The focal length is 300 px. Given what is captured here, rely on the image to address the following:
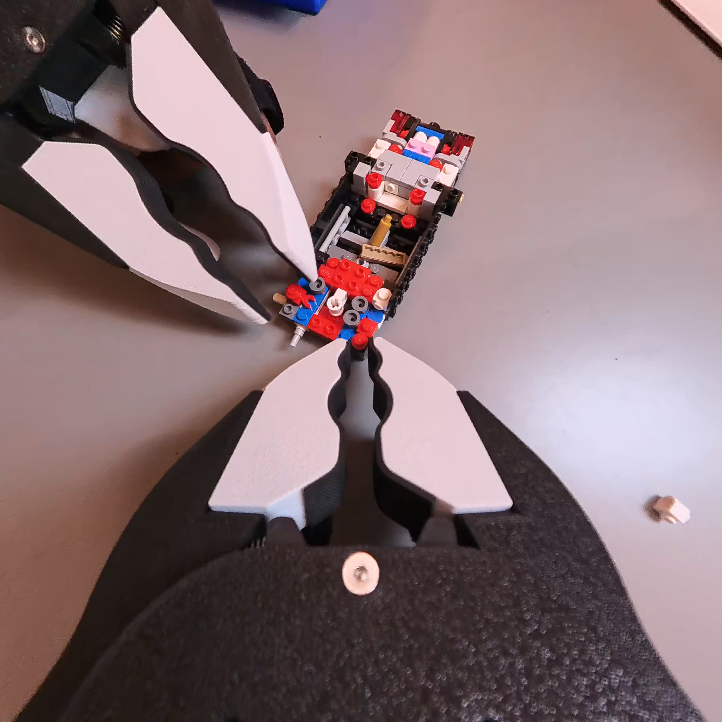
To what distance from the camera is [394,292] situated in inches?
5.56

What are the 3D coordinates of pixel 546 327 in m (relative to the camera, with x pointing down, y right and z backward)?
(-0.018, 0.097, -0.159)

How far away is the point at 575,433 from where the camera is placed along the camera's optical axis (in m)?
0.14

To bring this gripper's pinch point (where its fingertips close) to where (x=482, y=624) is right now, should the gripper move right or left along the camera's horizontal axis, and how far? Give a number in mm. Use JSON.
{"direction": "right", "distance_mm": 18}

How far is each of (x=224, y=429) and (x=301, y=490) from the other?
30 mm

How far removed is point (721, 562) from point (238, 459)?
0.662 feet

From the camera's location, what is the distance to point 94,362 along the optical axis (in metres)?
0.16

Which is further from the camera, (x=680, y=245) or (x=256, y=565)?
(x=680, y=245)

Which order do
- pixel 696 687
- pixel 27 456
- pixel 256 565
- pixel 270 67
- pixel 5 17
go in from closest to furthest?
pixel 256 565
pixel 5 17
pixel 696 687
pixel 27 456
pixel 270 67

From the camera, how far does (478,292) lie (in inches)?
6.51

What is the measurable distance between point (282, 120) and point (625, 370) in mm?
211

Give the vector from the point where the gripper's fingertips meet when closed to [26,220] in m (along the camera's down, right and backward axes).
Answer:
(-0.080, -0.209, -0.045)

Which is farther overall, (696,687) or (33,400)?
(33,400)

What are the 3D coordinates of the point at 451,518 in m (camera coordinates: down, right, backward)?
(0.032, 0.019, -0.062)

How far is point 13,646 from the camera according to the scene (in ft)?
0.43

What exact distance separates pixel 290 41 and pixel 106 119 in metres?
0.18

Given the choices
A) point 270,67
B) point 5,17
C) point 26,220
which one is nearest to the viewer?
point 5,17

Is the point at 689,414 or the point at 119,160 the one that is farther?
the point at 689,414

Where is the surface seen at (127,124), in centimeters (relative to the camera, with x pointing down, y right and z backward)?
(-9.4, -9.3, -12.0)

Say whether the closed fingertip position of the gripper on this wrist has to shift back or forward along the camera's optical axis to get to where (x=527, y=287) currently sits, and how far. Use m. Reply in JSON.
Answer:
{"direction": "forward", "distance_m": 0.020}

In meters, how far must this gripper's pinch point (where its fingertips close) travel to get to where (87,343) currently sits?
0.15

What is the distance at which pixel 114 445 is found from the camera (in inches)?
6.03

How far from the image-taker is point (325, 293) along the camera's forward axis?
15.3cm

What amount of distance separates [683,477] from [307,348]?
18.7 cm

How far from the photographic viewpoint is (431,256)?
0.563 feet

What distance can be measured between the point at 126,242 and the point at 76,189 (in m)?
0.02

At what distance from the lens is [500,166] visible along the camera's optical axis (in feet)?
0.60
